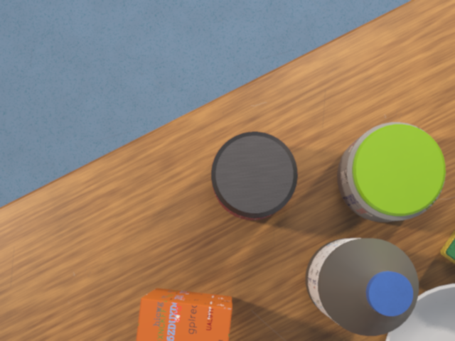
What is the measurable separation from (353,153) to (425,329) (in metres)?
0.199

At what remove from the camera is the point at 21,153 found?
1.931 metres

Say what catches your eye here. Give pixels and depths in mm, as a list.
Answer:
- bottle [362,285]: 814 mm

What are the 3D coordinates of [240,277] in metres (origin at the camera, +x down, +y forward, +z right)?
(0.101, 1.075, 0.012)

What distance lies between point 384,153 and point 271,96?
0.530 ft

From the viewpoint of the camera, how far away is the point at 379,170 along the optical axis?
3.163 ft

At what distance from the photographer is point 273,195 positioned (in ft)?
3.181

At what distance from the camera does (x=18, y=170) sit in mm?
1929

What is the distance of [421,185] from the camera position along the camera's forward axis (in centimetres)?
96.3

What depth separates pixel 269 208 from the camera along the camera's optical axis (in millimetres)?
969

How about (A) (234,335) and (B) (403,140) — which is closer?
(B) (403,140)

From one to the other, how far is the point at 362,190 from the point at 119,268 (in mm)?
255

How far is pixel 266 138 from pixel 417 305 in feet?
0.716

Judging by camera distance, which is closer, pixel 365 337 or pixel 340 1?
pixel 365 337

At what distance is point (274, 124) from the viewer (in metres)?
1.084

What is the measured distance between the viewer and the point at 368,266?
0.844 meters

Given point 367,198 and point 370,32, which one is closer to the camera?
point 367,198

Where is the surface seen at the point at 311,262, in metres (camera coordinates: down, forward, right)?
(0.084, 1.041, 0.077)
